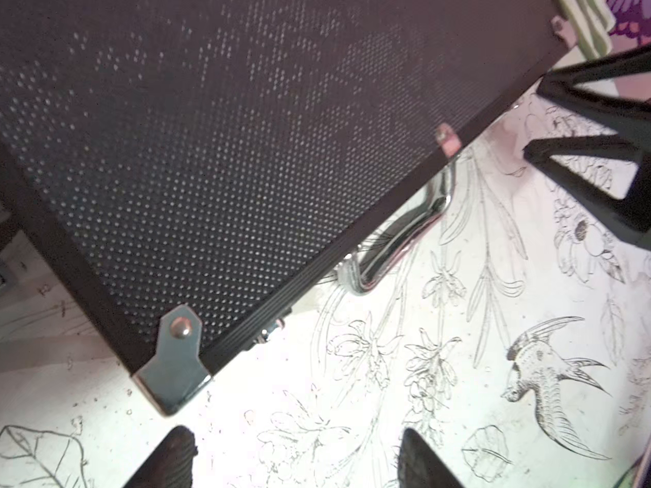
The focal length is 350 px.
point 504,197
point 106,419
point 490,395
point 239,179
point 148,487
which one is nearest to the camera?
point 148,487

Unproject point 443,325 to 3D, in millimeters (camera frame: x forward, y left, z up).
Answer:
(233, -76, -50)

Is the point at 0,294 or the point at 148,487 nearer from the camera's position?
the point at 148,487

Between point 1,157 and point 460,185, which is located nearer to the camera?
point 1,157

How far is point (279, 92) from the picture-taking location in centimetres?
11.9

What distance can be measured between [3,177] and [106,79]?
35mm

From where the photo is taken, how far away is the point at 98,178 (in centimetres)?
8.8

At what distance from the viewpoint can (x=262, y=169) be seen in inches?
4.41

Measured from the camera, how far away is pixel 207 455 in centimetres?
14.9

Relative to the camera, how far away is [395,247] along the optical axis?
218mm

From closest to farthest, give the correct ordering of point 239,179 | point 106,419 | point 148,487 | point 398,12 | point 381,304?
point 148,487 → point 239,179 → point 106,419 → point 398,12 → point 381,304

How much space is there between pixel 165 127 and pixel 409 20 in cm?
11.7

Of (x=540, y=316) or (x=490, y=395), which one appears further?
(x=540, y=316)

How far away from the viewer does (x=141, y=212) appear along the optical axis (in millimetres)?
92

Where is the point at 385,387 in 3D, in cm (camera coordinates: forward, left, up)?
(20.3, -3.4, -7.8)

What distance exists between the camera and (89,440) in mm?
127

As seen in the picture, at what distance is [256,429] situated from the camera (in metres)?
0.161

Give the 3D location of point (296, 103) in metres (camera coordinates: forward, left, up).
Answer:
(0.122, 0.011, 0.046)

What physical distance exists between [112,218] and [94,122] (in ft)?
0.081

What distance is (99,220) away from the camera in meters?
0.087

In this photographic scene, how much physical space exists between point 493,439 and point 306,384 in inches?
5.98

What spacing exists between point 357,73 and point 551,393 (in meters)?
0.279

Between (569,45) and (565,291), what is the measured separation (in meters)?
0.181
